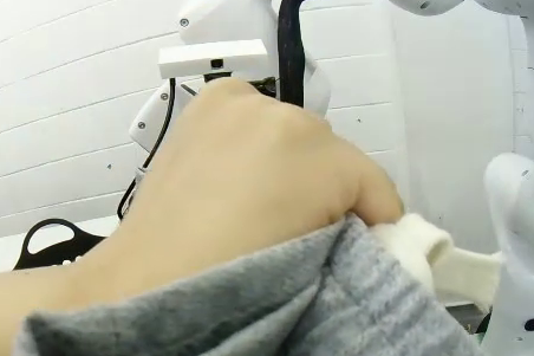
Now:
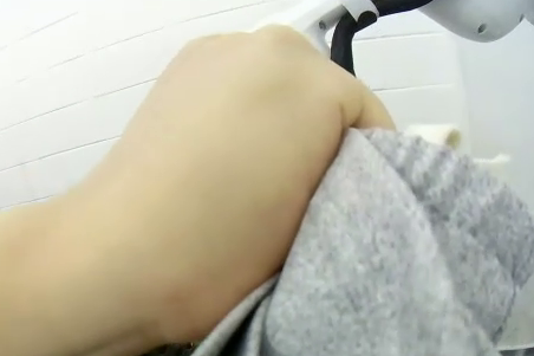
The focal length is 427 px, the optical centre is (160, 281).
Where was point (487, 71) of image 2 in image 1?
[419, 39]
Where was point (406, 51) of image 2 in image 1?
[337, 21]
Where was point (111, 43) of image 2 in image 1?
[38, 24]
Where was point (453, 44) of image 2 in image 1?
[384, 13]
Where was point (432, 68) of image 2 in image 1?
[363, 37]
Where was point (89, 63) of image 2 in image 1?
[16, 45]
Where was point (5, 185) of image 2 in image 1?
out of view
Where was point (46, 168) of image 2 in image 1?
out of view
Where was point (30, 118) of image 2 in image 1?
out of view
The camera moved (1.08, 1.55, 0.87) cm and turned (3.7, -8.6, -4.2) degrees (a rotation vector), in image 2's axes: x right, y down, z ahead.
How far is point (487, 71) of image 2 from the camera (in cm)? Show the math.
Same point in image 1: (419, 39)
Lens distortion: too large to triangulate
Depth ≈ 113.3 cm
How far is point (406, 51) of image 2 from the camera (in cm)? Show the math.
Same point in image 1: (337, 21)
Lens distortion: too large to triangulate
Depth ≈ 126.6 cm
